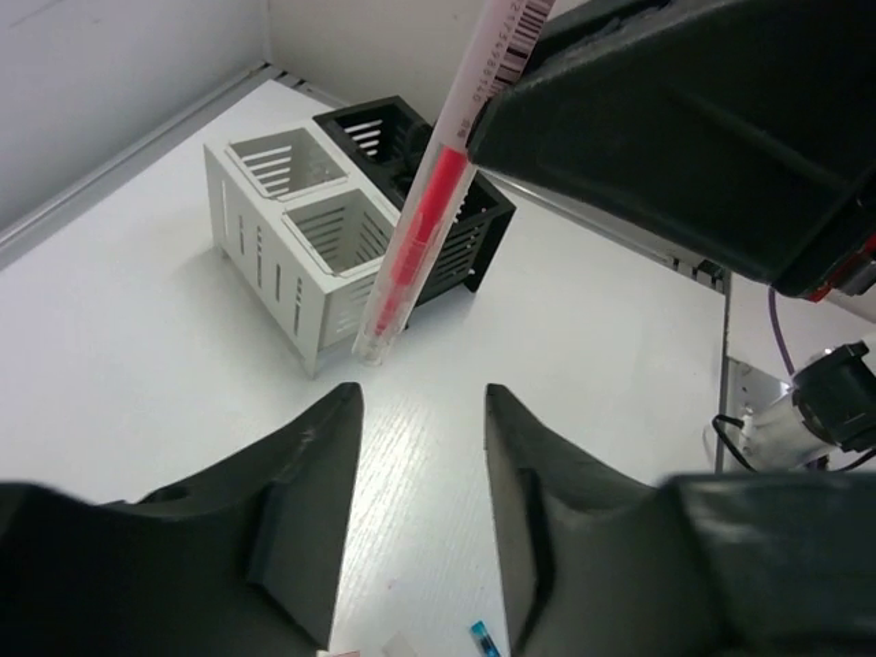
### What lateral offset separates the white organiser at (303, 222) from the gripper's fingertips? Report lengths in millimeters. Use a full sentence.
Seen from the wrist camera, the white organiser is offset from the fingertips by 111 mm left.

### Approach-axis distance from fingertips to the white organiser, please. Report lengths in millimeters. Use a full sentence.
The forward offset of the white organiser from the gripper's fingertips along the gripper's pointing direction is 278 mm.

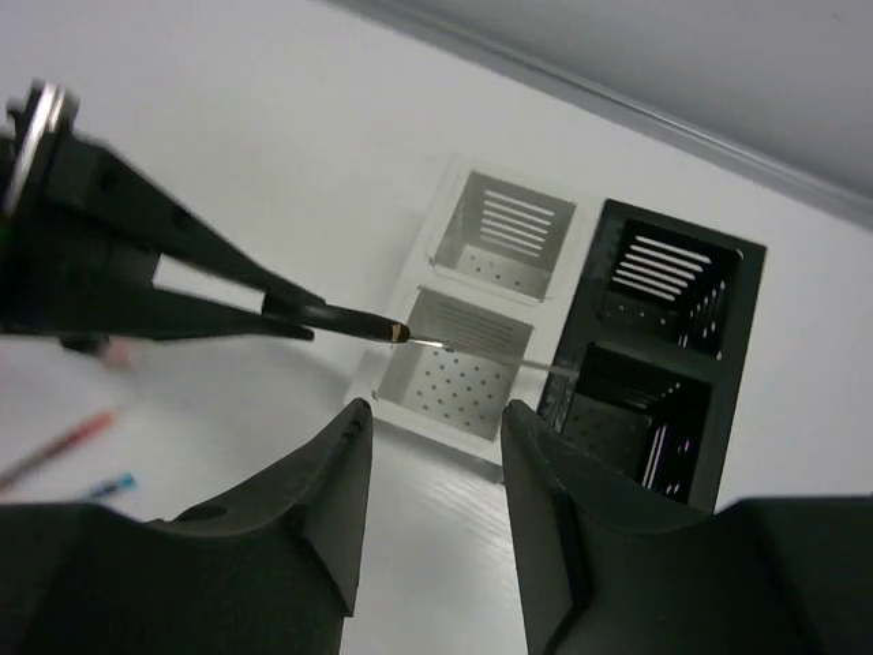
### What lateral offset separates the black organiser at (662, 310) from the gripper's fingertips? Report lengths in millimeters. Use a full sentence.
Seen from the wrist camera, the black organiser is offset from the fingertips by 171 mm right.

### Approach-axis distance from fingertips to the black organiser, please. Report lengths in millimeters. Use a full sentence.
The forward offset of the black organiser from the gripper's fingertips along the gripper's pointing direction is 200 mm.

